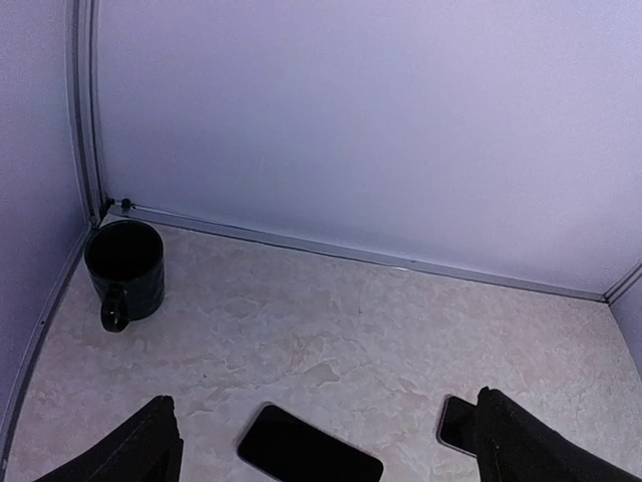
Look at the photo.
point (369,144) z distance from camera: 17.4 inches
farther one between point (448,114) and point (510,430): point (448,114)
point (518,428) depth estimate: 2.8 inches
